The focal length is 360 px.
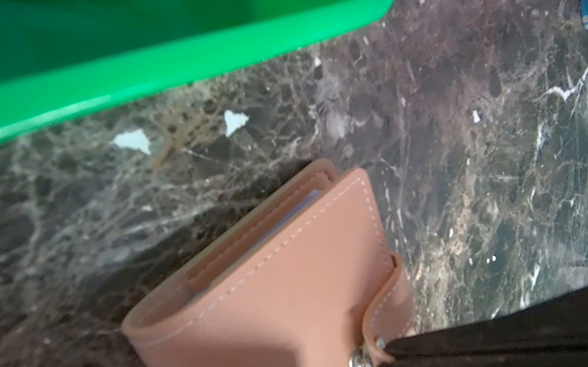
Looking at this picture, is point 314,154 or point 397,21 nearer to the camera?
point 314,154

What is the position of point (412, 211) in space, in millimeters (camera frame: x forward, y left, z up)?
(160, -52, -12)

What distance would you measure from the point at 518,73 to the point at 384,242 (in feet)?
0.586

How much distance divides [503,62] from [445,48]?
0.222 ft

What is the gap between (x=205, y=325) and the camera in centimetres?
7.9

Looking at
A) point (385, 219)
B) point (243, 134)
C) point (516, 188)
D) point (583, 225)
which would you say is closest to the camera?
point (243, 134)

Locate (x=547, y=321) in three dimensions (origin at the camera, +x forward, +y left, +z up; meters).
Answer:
(0.083, -0.059, -0.030)

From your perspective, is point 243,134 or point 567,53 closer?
point 243,134

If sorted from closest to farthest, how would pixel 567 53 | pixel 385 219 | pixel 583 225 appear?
pixel 385 219
pixel 567 53
pixel 583 225

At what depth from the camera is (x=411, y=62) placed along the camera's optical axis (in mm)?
159

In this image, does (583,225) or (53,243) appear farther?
(583,225)

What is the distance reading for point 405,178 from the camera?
157 millimetres

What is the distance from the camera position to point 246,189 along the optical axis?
4.16 inches

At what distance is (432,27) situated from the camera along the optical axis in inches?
6.69

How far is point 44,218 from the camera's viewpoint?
0.075m

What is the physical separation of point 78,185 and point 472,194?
0.605 feet

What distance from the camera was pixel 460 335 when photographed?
0.093 metres

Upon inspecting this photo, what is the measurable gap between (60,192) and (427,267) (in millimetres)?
148

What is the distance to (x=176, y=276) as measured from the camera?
0.090 metres

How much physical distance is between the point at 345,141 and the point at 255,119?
0.039 meters

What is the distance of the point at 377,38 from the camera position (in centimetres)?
14.4

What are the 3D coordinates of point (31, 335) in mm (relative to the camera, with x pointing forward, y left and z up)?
(73, 54, -29)

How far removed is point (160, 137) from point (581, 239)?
0.385 m
